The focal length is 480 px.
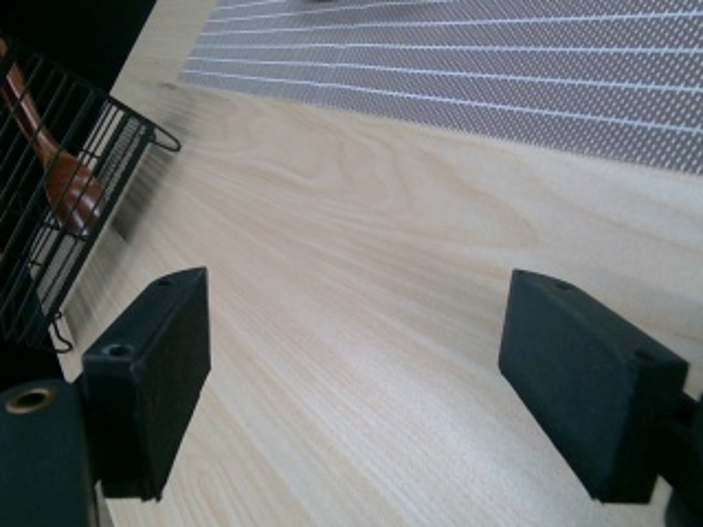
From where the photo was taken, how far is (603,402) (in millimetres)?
74

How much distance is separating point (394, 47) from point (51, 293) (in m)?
0.374

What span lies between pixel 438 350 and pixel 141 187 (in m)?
0.331

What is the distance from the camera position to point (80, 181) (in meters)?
0.346

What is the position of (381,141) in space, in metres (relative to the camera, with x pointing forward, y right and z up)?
(0.230, 0.014, 0.058)

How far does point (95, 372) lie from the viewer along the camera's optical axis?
0.208ft

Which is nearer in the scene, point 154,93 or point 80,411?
point 80,411

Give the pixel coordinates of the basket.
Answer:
(18, 198)

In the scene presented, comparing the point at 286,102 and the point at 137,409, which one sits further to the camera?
the point at 286,102

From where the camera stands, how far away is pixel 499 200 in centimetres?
17.9

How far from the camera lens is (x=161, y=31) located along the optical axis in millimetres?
521

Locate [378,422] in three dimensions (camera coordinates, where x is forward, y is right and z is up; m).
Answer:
(0.179, 0.010, -0.059)

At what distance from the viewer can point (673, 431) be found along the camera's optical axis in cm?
6.8

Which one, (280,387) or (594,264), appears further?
(280,387)

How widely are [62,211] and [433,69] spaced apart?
29.2 centimetres

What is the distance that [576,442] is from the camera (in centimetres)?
8.1

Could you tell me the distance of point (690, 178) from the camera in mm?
143

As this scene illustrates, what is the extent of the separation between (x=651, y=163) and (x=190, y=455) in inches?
9.24
